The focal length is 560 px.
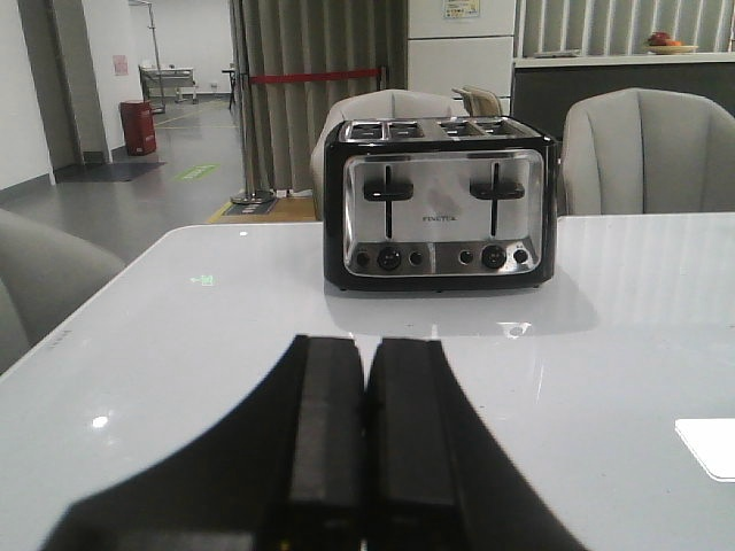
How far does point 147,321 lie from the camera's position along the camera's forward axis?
0.60m

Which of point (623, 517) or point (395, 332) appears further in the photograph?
point (395, 332)

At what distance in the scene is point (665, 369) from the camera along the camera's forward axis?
48.7cm

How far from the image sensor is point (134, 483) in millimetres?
67

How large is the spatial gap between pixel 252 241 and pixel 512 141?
1.400 feet

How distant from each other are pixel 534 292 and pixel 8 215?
651mm

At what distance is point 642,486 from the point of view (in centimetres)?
35.9

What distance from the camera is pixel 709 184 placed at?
131.9 centimetres

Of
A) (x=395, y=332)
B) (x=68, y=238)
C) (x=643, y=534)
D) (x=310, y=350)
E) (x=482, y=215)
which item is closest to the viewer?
(x=310, y=350)

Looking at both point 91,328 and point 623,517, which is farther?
point 91,328

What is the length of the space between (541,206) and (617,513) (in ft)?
1.11

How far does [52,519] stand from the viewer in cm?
34.6

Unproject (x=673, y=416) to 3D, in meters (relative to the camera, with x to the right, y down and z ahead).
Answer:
(0.228, 0.124, 0.424)

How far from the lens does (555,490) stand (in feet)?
1.17

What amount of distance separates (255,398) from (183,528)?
0.03 meters

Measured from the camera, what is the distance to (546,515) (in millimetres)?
70

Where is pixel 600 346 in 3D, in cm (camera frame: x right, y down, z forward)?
(21.5, 8.9, 52.6)

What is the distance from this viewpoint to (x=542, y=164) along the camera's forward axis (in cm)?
59.4

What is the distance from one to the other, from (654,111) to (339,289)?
1.06 meters

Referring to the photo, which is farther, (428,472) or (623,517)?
(623,517)

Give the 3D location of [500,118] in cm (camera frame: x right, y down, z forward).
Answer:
(17.6, -17.5, 75.5)

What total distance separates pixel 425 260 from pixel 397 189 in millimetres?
86

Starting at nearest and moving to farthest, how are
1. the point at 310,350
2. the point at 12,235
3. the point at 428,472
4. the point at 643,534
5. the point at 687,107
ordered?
the point at 428,472, the point at 310,350, the point at 643,534, the point at 12,235, the point at 687,107
